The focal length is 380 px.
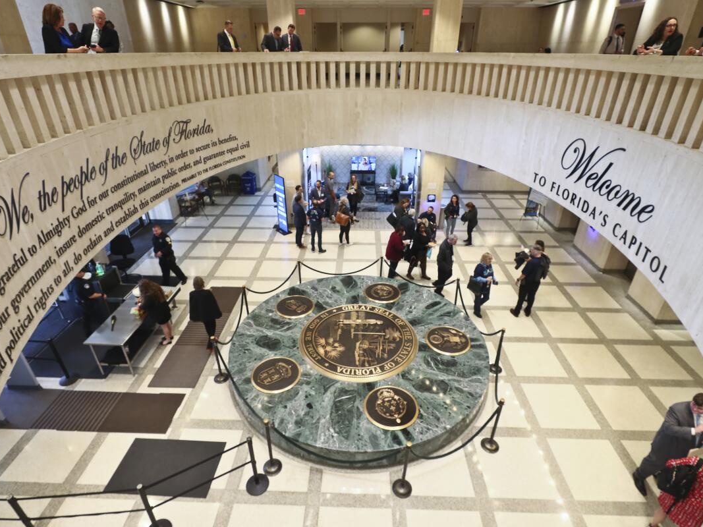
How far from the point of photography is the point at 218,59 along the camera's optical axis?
723 cm

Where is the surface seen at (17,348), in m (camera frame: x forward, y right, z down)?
(3.40, -2.95, 0.75)

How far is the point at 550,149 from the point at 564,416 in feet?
13.9

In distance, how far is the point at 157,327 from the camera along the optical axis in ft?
24.5

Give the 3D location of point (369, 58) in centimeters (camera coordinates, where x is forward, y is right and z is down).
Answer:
(915, 44, -489)

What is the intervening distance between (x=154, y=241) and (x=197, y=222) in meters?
4.31

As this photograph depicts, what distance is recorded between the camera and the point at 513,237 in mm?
11500

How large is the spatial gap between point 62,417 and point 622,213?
830 centimetres

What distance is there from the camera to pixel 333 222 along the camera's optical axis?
1255 centimetres

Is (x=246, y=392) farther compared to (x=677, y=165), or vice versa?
(x=246, y=392)

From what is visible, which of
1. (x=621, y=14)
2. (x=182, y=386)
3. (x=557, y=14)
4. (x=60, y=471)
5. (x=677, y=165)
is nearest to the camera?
(x=677, y=165)

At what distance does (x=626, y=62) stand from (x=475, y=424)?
5.17 meters

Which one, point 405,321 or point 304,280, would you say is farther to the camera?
point 304,280

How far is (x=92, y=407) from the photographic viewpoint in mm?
5893

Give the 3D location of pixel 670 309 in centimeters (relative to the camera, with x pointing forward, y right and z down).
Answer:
(758, 634, 92)

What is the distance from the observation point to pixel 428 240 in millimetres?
8950

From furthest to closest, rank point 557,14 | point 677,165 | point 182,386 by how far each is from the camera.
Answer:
1. point 557,14
2. point 182,386
3. point 677,165

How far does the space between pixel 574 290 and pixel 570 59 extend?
523 cm

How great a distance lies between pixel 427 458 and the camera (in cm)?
456

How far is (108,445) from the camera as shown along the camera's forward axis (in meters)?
5.34

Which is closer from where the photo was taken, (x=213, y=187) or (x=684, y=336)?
(x=684, y=336)

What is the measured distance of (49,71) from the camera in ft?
12.6

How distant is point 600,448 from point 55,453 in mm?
7459
